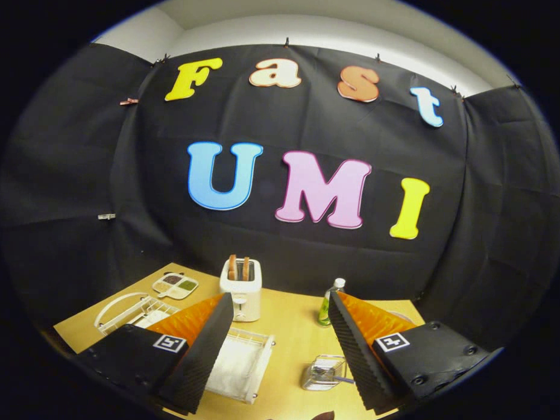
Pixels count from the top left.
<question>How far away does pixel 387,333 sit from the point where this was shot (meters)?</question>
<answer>0.070 meters</answer>
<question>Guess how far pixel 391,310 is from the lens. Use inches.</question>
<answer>23.2 inches</answer>
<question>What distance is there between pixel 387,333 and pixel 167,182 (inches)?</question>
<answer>37.6 inches</answer>
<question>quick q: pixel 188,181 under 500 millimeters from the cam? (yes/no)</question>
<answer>No</answer>
